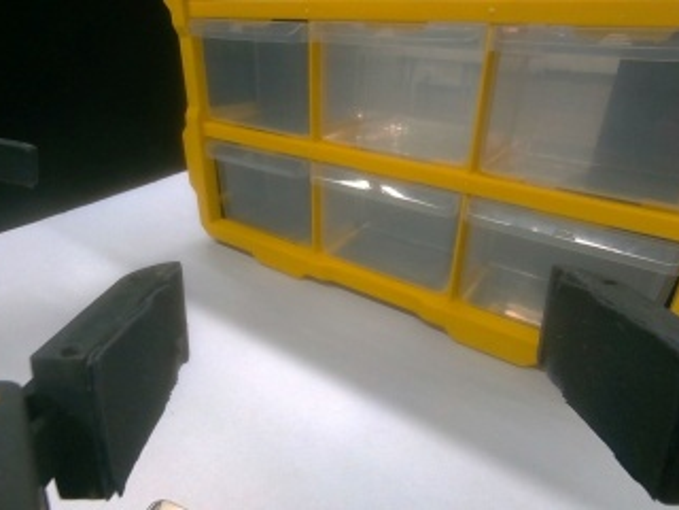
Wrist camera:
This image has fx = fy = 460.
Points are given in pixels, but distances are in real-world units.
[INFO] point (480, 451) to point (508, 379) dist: 0.06 m
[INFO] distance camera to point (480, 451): 0.26 m
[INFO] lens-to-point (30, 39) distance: 0.45 m
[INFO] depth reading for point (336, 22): 0.30 m
